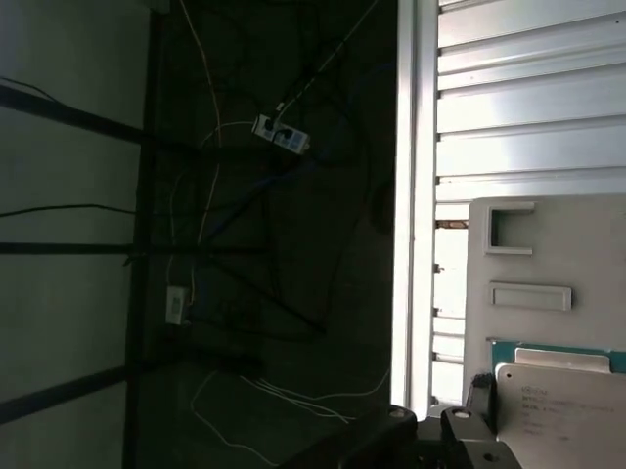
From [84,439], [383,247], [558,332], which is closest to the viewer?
[558,332]

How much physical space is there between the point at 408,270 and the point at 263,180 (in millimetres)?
986

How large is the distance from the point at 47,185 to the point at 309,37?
963 mm

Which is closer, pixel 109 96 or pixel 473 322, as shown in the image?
pixel 473 322

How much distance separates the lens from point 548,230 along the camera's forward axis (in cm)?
27.7

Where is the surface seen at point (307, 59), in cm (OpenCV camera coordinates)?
(-1.1, -57.5, 121.1)

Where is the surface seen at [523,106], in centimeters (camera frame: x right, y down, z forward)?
(16.2, -10.3, 29.2)

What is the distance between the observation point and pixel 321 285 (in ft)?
3.818

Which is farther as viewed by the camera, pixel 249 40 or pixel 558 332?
pixel 249 40

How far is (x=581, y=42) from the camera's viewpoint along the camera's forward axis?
28.1cm

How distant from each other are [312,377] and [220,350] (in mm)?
335

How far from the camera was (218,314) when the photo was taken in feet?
4.261

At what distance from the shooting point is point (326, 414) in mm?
1148

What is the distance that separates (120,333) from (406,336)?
4.834ft

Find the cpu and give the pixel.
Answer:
[562,415]

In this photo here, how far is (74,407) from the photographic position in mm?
1347

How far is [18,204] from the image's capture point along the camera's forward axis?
1.161 meters

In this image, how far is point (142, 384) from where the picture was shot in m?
1.405
